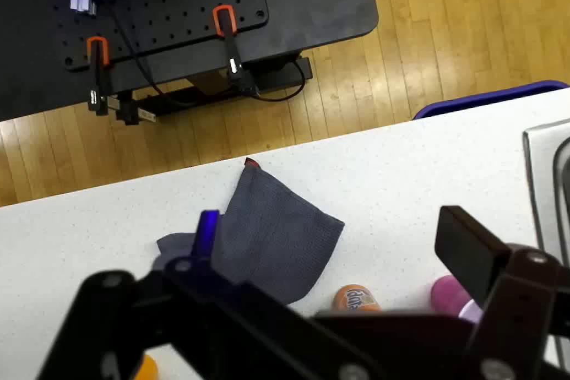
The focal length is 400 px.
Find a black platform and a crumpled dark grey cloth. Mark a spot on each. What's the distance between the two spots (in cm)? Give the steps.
Black platform: pixel (163, 55), depth ≈ 55.3 cm
Crumpled dark grey cloth: pixel (277, 232), depth ≈ 55.0 cm
Difference in the image plane ≈ 28.9 cm
Depth difference = 55.3 − 55.0 = 0.3 cm
Distance = √(difference in the image plane² + depth difference²) = √(28.9² + 0.3²) = 28.9 cm
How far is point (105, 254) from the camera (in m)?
0.594
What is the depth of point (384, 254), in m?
0.576
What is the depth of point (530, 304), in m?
0.090
